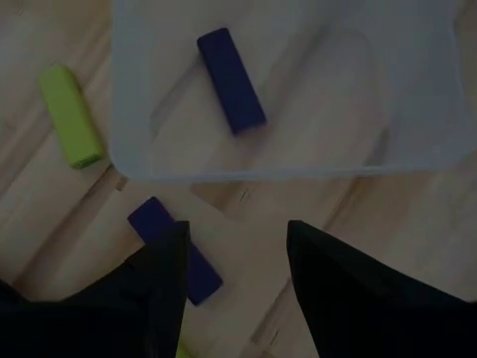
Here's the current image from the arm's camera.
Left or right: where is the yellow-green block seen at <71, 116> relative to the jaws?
From what I can see, left.
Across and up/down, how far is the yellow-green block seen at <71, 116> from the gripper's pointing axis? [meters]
Shift 0.110 meters left and 0.021 meters up.
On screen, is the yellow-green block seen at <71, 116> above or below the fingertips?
In the photo, the yellow-green block seen at <71, 116> is above the fingertips.
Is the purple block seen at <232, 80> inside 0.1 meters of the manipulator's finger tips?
no
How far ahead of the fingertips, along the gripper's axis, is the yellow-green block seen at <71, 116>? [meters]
0.136 meters more.
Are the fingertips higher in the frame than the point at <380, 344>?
Yes.
